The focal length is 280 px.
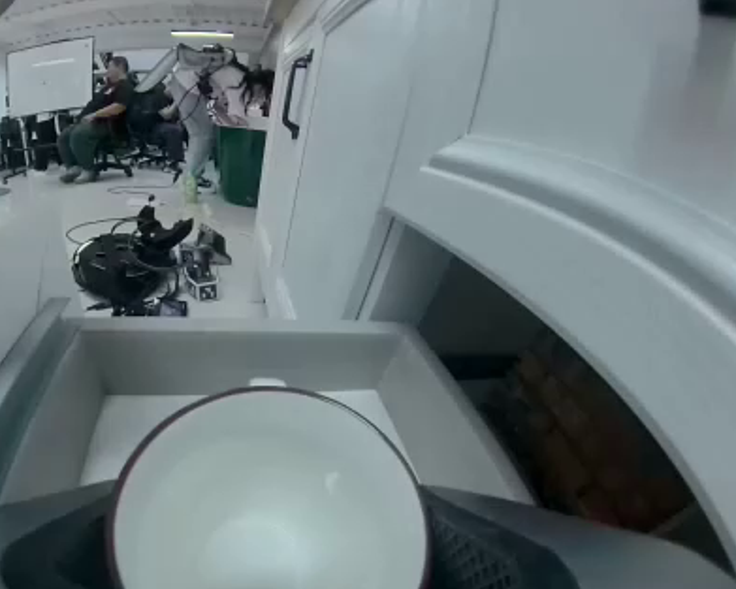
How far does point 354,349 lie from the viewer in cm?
21.5

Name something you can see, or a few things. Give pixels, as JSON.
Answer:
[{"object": "white cup", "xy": [268, 535]}]

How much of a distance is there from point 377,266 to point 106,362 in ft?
0.70

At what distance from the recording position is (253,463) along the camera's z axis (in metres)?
0.06

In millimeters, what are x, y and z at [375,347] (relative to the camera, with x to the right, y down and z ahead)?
(7, 41, 224)

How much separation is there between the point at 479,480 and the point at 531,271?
12.9 centimetres

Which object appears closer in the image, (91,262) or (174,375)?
(174,375)

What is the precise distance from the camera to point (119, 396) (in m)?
0.14

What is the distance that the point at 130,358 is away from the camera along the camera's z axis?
0.14 metres

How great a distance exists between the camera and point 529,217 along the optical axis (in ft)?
0.37

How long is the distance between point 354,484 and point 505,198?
122 mm

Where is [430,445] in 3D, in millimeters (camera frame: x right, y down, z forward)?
(50, 106, 194)

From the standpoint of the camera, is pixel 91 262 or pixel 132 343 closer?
pixel 132 343

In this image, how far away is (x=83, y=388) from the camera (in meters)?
0.11

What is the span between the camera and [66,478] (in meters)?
0.07

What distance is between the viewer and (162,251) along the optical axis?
2.583 ft

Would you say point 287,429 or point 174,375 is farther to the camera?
point 174,375

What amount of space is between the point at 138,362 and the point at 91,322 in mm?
40
